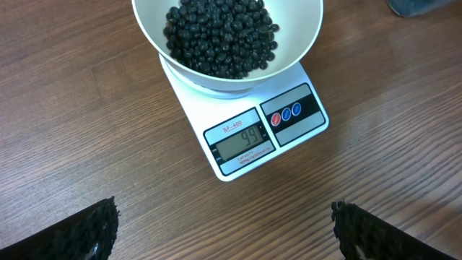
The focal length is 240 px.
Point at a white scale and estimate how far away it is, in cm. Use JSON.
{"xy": [250, 123], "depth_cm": 26.6}
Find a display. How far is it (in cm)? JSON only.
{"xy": [244, 140], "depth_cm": 26.4}
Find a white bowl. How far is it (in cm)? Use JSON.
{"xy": [296, 14], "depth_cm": 24.2}
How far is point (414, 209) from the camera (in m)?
0.292
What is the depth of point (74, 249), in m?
0.071
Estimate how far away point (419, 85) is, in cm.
32.8
